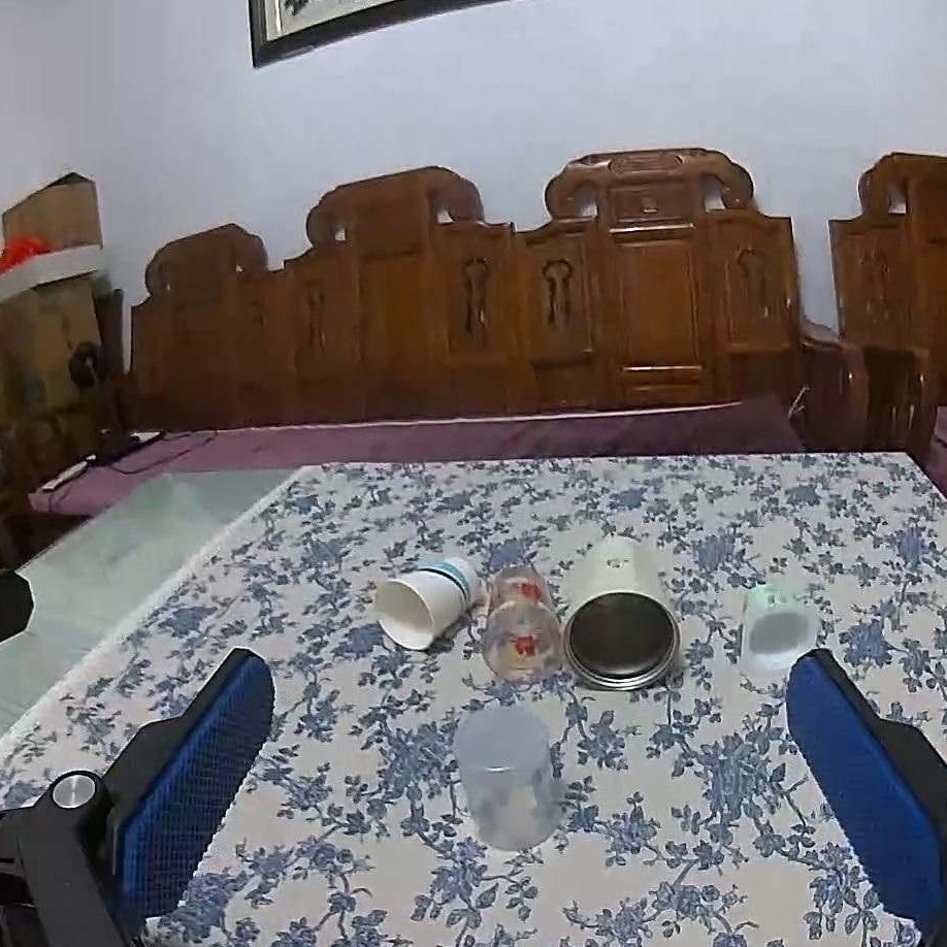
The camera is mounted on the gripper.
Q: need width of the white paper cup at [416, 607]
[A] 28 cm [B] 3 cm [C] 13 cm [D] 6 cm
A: D
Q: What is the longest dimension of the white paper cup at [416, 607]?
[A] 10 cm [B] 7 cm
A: A
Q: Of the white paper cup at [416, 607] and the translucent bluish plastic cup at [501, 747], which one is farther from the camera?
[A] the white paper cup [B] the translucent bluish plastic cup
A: A
